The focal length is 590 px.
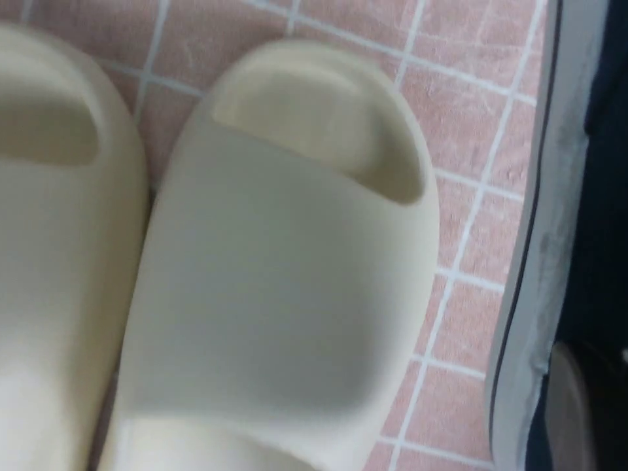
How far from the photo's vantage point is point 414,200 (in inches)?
8.84

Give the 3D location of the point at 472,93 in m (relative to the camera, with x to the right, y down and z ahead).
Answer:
(0.070, -0.063, 0.258)

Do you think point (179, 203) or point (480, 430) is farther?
point (480, 430)

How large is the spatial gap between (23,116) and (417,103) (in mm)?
154

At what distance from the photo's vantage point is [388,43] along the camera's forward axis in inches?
9.96

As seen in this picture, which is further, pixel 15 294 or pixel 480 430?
pixel 480 430

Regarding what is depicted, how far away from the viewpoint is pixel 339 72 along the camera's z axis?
0.23 m

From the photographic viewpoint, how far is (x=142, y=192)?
230mm

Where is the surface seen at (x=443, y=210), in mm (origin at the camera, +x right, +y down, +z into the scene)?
(58, -11, 263)

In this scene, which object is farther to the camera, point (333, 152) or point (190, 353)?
point (333, 152)

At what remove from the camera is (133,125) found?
0.776 feet

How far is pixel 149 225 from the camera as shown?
0.695 feet

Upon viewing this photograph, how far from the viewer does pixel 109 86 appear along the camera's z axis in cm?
23.2

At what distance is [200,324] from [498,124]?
15.7 centimetres

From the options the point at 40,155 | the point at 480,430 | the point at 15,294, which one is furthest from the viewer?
the point at 480,430

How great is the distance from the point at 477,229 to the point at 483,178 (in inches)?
0.91

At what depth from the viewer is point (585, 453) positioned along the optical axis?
8.1cm

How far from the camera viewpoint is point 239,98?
0.23 metres

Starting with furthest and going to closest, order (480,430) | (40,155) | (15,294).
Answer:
(480,430), (40,155), (15,294)

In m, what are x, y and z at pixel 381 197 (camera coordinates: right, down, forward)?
(0.024, -0.014, 0.213)

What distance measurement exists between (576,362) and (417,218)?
0.12m

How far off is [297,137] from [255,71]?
0.03m
